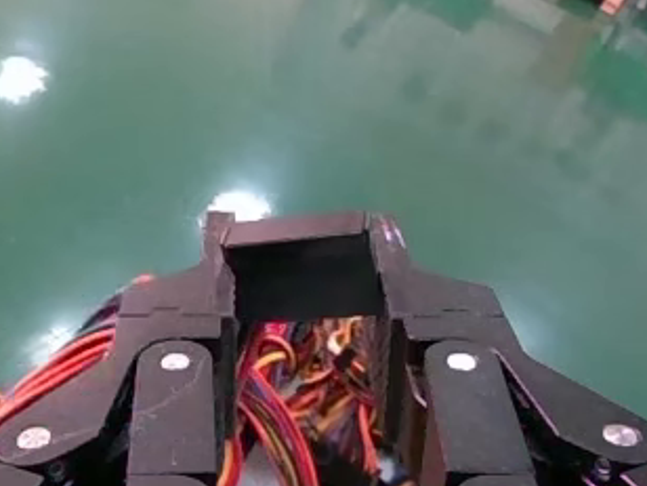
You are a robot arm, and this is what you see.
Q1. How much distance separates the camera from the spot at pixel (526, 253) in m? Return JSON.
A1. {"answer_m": 2.78}

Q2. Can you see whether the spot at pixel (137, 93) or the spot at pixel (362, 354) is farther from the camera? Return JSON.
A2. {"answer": "spot at pixel (137, 93)"}

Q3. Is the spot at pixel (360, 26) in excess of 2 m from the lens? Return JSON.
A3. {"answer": true}

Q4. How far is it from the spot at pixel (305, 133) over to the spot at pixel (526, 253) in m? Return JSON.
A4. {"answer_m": 0.76}

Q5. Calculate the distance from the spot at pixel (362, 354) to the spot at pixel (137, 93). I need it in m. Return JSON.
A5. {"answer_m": 2.30}

